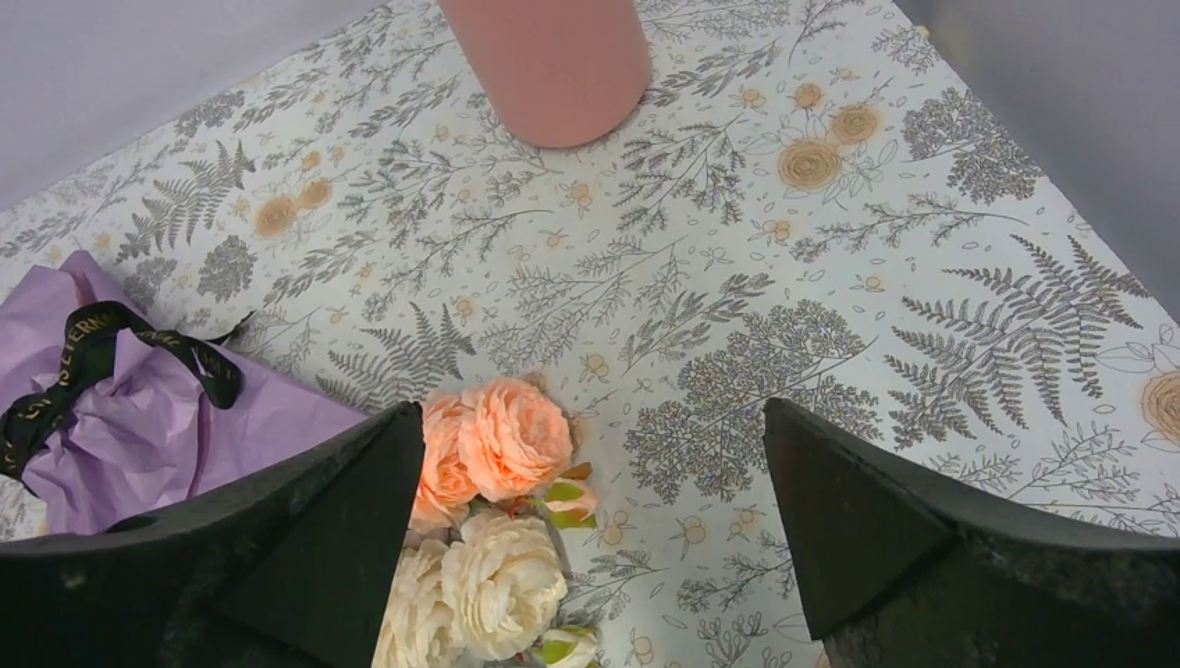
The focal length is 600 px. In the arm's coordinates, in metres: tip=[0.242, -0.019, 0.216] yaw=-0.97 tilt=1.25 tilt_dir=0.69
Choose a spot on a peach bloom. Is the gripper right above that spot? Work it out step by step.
Peach bloom: at (514, 441)
Spot straight below the gripper: (694, 500)
Error right in the picture ≈ -0.089 m
Error up in the picture ≈ 0.028 m
Picture right, in the arm's axes = (cos(yaw), sin(yaw)) = (cos(-0.97), sin(-0.97)) = (0.565, -0.825)
Picture up, in the arm's axes = (-sin(yaw), cos(yaw)) = (0.825, 0.565)
Move = error right * picture right + error up * picture up = -0.089 * (0.565, -0.825) + 0.028 * (0.825, 0.565) = (-0.027, 0.089) m
New position = tip + move = (0.242, -0.019) + (-0.027, 0.089) = (0.215, 0.070) m
Distance to move = sqrt((-0.027)^2 + 0.089^2) = 0.093 m
Lined up (within 0.02 m)? 0.093 >= 0.02, so no
